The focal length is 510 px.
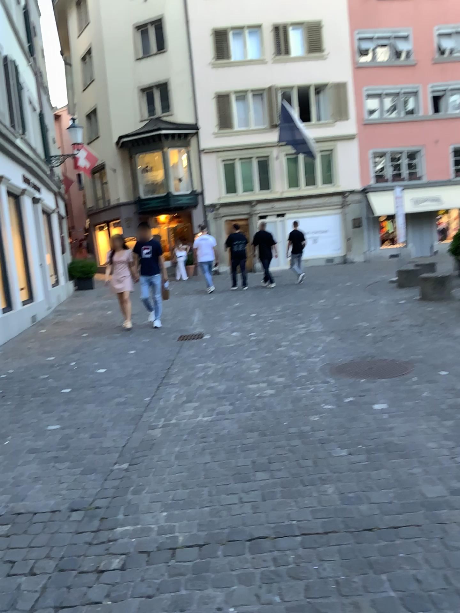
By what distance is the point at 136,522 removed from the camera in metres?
2.41

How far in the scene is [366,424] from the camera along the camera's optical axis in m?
3.29

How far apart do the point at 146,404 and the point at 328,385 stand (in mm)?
1506

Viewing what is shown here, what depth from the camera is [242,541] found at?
2145mm

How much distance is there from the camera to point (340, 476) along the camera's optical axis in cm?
261

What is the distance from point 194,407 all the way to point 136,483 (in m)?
1.27

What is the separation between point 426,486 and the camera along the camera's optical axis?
245 cm

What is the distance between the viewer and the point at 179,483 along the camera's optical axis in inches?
108

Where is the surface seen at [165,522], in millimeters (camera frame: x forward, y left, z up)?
(2375, 295, -1030)

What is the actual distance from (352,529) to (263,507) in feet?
1.42

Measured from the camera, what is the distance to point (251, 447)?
311 cm

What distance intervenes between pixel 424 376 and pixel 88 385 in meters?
3.02

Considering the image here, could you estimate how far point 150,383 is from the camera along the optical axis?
4836mm

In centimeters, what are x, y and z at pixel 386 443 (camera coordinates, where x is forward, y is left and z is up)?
(296, -91, -83)

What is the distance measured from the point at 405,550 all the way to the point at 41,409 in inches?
127

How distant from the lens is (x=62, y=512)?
8.44 feet

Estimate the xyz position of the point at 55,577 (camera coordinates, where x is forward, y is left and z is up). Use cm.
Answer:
(208, 70, -112)
